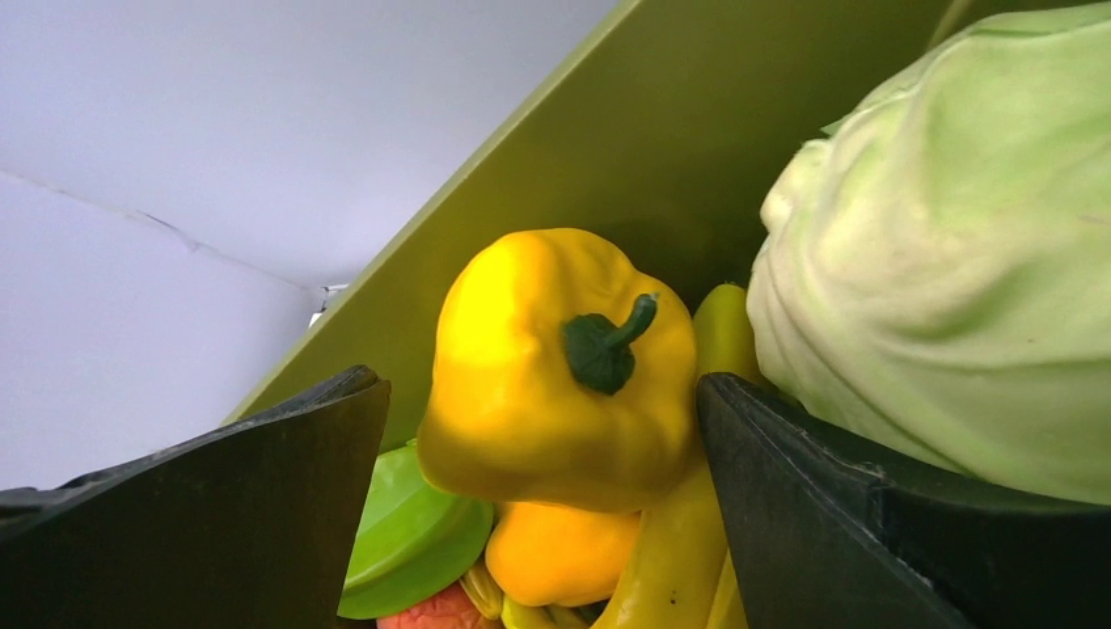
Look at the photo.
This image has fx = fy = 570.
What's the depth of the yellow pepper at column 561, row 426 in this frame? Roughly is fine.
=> about 12 cm
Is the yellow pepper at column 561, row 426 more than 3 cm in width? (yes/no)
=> yes
